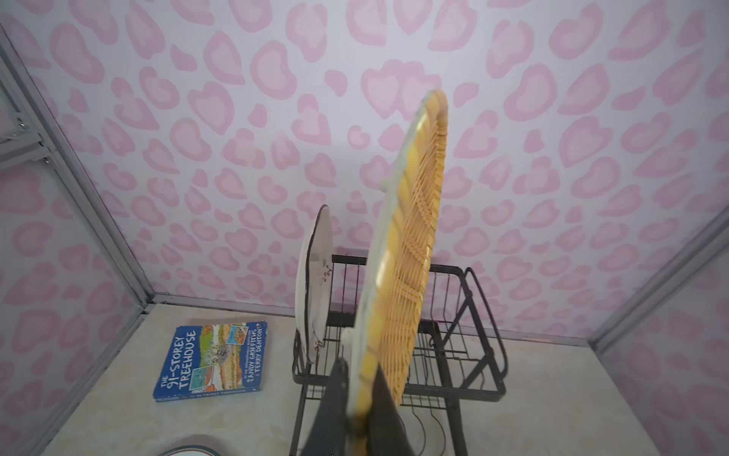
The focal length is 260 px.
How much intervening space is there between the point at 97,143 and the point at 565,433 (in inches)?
40.30

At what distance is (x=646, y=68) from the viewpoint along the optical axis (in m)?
0.351

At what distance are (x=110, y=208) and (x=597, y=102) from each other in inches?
35.83

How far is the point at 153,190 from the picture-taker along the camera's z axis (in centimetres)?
51.4

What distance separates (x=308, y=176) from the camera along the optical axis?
0.480 m

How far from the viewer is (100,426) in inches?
18.01

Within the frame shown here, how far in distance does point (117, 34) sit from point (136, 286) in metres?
0.532

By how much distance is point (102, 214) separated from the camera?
53.8 cm

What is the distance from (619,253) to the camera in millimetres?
519

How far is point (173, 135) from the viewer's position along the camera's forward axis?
1.475 ft

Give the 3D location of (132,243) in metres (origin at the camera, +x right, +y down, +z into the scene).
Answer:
(-0.522, 0.034, 0.600)

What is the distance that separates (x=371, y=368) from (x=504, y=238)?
1.769 feet

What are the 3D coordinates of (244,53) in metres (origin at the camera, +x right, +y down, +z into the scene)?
(-0.163, -0.243, 0.378)

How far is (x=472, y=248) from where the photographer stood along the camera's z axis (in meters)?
0.541

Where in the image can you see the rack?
(465, 390)

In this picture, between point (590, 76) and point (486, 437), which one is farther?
point (486, 437)

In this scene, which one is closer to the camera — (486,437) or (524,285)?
(486,437)

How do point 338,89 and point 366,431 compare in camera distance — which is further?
point 338,89
